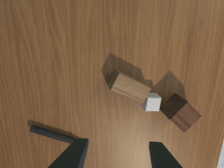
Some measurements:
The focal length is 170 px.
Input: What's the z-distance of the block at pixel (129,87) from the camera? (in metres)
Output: 0.264 m
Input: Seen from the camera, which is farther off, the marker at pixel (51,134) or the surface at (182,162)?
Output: the surface at (182,162)
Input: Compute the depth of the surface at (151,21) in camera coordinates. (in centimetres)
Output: 26.4 cm
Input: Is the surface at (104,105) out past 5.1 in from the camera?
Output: yes
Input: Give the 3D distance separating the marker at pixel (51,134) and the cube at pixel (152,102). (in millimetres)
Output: 177 mm
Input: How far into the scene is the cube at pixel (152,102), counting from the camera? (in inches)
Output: 11.0 in
